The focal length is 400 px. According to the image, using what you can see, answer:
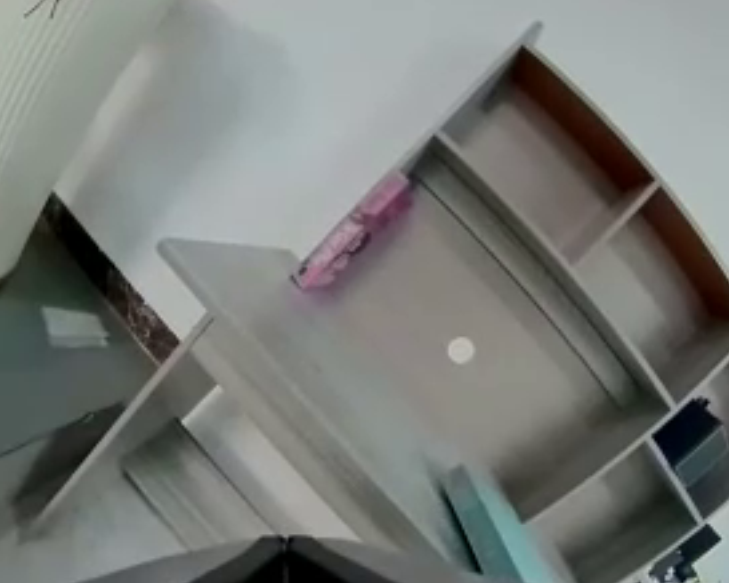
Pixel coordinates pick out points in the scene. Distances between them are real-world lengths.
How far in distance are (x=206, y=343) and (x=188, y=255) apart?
101 millimetres

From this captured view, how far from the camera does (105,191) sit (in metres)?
0.882

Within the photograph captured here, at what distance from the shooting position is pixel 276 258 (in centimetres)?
70.1

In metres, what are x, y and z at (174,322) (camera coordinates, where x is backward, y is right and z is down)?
(-0.868, -0.439, 0.065)

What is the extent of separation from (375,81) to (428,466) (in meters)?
0.708

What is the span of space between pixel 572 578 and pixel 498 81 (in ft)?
3.210

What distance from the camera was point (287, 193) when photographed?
0.822m

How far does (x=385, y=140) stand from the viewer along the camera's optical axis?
790 mm

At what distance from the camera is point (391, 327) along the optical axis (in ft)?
2.661

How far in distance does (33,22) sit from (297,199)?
555 mm

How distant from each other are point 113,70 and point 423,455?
2.535 feet

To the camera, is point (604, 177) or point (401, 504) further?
point (604, 177)

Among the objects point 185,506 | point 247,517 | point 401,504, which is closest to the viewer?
point 401,504

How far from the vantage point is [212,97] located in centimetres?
83.4

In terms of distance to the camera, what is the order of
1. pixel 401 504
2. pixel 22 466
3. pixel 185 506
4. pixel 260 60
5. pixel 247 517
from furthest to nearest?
pixel 260 60, pixel 247 517, pixel 185 506, pixel 22 466, pixel 401 504

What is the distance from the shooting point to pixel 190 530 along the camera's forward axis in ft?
2.037

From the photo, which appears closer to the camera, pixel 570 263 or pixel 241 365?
pixel 241 365

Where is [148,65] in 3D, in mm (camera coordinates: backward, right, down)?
(-852, -502, -577)

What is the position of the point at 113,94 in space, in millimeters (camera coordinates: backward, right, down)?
(-869, -612, -526)

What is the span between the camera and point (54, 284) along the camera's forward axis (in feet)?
2.537

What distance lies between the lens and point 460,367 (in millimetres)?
796

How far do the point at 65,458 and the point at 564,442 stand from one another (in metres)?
1.034

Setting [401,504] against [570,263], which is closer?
[401,504]
